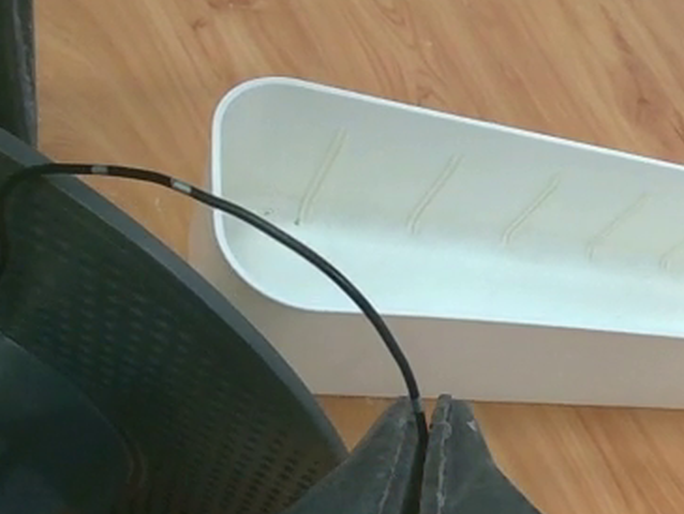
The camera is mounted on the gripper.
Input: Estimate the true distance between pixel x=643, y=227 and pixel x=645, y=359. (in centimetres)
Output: Approximately 10.6 centimetres.
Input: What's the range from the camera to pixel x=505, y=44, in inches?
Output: It's 20.6 inches away.
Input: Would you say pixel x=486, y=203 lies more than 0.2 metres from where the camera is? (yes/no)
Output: yes
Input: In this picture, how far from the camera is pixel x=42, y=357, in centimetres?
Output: Approximately 16.2 centimetres.
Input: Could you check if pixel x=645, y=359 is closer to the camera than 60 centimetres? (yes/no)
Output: yes
